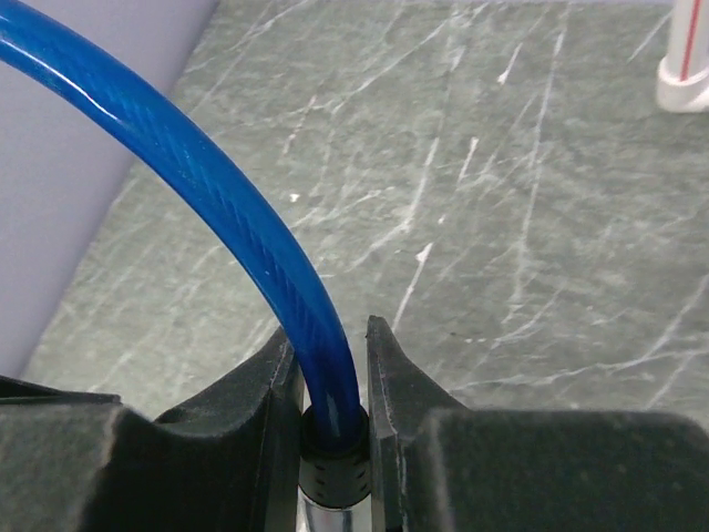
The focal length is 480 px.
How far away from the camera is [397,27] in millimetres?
557

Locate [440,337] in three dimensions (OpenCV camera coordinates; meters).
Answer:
(0.075, 0.062, 0.419)

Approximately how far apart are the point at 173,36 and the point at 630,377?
75.8 centimetres

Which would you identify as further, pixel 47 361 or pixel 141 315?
pixel 47 361

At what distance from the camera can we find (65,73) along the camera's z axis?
0.257 ft

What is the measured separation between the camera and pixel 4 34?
77 millimetres

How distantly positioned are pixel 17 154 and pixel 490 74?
59.3 cm

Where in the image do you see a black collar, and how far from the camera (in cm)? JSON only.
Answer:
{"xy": [332, 471], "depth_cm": 10.7}

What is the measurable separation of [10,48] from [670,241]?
1.340 feet

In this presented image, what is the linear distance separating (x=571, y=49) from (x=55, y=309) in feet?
2.469

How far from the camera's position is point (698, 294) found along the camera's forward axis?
34.1 cm

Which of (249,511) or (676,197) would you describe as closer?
(249,511)

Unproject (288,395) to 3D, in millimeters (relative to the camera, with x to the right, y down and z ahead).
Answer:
(-11, 22, 83)

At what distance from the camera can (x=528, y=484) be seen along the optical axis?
0.100 feet

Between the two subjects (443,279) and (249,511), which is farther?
(443,279)

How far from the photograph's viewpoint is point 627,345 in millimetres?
352

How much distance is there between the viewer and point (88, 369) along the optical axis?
2.054ft

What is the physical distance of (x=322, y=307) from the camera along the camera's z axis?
0.101 m
